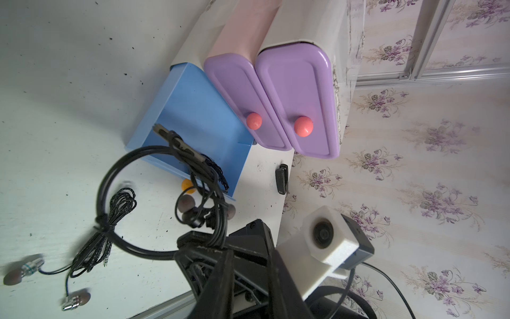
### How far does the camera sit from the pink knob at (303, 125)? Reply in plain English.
The depth of the pink knob at (303, 125) is 221 millimeters.

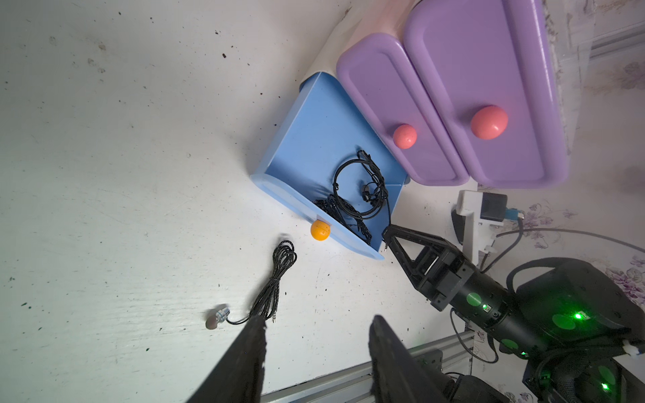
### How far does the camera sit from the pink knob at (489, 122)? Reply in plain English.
The depth of the pink knob at (489, 122) is 167 millimeters.

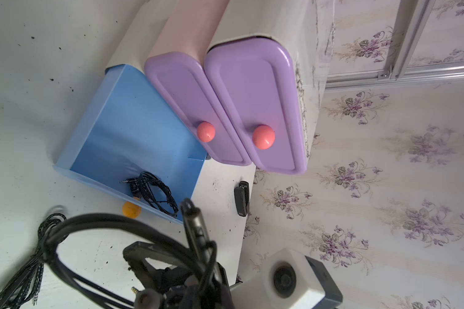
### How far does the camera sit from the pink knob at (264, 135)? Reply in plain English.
The depth of the pink knob at (264, 135) is 218 millimeters.

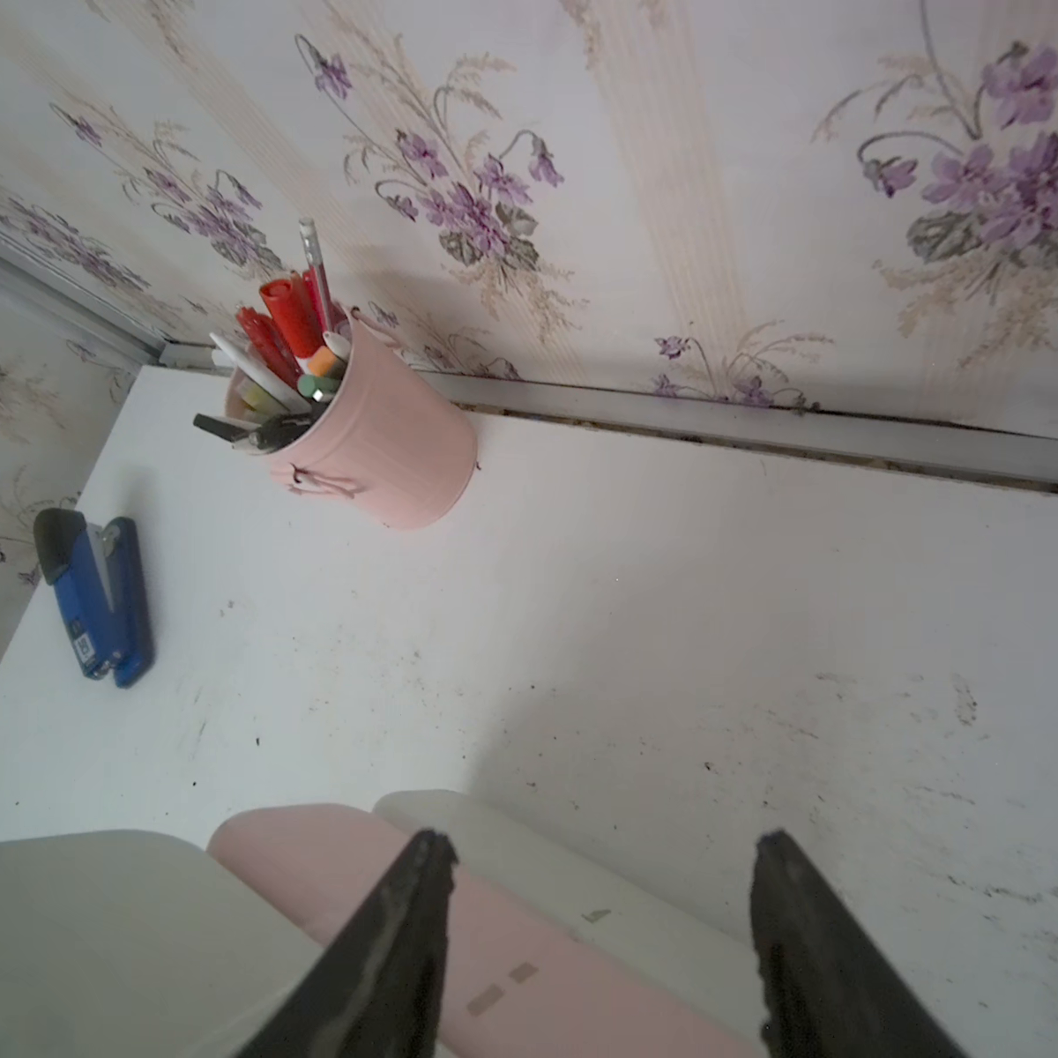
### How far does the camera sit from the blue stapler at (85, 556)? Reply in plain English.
The depth of the blue stapler at (85, 556) is 473 millimeters.

